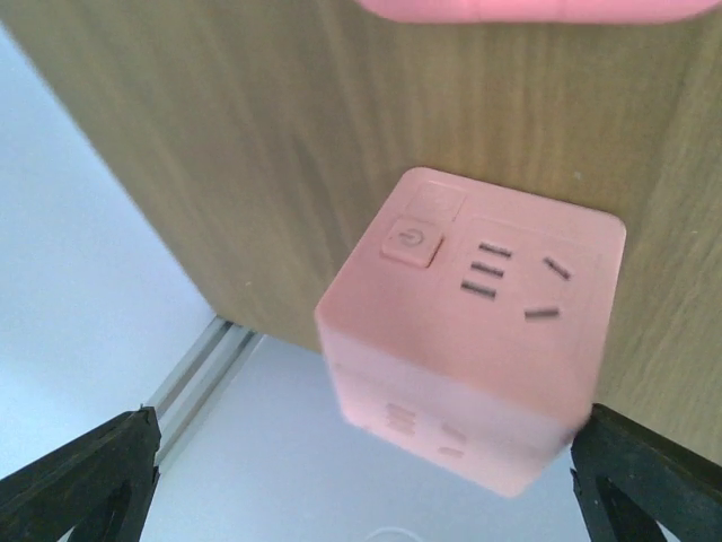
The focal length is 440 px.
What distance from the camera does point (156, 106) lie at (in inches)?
6.46

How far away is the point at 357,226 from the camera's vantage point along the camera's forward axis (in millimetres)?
162

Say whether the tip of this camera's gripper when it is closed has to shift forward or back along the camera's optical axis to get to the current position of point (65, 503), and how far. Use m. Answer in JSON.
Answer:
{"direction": "back", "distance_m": 0.027}

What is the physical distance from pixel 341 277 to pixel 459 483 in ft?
0.683

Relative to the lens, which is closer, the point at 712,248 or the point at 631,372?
the point at 712,248

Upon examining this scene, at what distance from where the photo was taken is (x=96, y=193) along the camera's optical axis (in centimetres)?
24.3

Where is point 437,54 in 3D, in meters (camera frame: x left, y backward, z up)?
(-0.018, -0.101, 0.051)

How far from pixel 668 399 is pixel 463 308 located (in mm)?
111

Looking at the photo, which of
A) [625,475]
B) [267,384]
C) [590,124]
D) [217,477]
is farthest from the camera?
[267,384]

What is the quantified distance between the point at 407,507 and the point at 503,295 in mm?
210

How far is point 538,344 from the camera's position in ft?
0.289

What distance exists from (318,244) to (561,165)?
4.00 inches

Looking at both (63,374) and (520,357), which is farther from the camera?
(63,374)

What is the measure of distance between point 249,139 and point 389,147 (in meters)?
0.054

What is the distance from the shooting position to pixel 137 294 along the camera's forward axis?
282mm

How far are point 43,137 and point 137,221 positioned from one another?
6.8 cm

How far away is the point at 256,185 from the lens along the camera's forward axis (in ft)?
0.566

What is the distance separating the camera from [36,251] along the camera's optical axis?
222 mm

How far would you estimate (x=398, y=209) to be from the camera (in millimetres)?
115

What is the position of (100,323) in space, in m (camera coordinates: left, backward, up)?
(0.155, -0.263, -0.029)

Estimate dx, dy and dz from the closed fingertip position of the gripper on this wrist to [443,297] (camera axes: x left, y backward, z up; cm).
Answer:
(-1.8, -0.2, 2.9)

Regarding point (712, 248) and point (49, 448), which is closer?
point (712, 248)

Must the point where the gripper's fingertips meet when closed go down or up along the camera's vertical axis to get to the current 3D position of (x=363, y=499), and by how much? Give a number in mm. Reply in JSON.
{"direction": "down", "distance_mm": 102}

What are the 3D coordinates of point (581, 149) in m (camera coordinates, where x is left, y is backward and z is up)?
(-0.051, -0.102, 0.029)

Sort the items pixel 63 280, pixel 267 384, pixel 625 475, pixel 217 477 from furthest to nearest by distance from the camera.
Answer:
1. pixel 267 384
2. pixel 217 477
3. pixel 63 280
4. pixel 625 475

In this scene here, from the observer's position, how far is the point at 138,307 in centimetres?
28.5

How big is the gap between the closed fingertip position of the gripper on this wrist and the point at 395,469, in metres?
0.200
